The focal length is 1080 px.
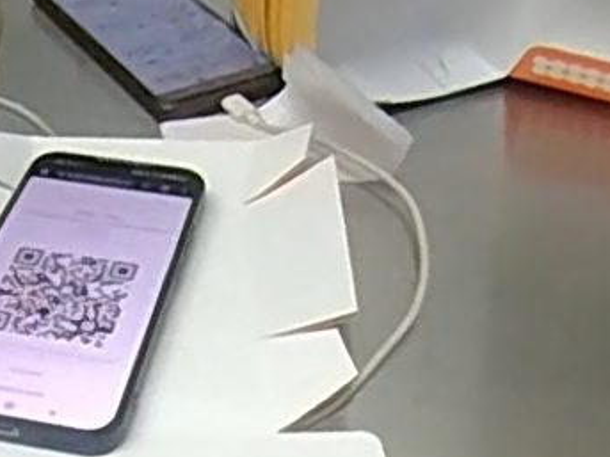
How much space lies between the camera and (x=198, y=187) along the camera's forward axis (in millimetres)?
473

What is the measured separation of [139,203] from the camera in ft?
1.501

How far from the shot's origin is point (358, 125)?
49.3 centimetres

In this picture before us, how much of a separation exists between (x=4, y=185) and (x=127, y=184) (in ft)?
0.177

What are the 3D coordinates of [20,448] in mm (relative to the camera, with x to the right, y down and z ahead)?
(-95, 74, 355)

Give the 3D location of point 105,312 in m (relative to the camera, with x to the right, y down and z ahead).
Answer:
(-0.075, 0.031, 0.401)

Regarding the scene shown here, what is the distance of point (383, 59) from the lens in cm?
60.9

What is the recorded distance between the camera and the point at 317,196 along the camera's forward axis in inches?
18.27

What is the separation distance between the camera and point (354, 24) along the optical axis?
613mm

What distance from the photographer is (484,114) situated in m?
0.575

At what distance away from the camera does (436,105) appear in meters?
0.563

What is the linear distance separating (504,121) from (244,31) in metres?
0.148

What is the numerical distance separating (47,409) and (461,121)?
29.3 cm

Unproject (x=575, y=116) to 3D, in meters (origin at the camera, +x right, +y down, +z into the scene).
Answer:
(0.139, -0.058, 0.586)

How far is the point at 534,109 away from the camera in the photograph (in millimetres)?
587
